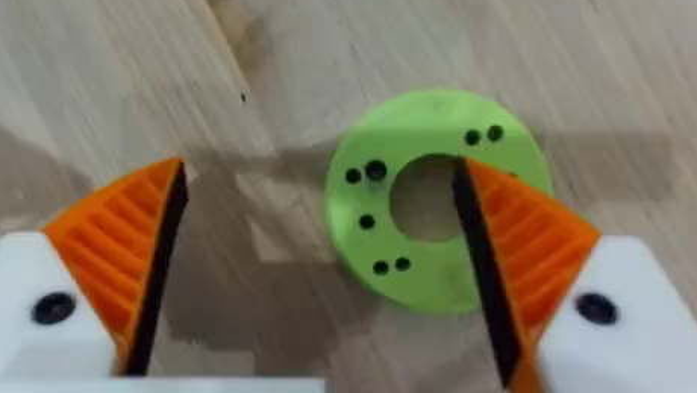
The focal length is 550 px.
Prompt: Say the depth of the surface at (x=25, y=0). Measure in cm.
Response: 24.2 cm.

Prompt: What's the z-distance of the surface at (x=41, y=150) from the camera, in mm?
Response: 243 mm.

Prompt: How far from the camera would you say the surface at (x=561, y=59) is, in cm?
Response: 23.6 cm.

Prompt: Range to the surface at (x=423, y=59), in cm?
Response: 23.7 cm.

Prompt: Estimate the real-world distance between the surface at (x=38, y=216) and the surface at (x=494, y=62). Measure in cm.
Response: 21.2 cm.

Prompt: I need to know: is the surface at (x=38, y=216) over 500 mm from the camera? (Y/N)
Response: N.

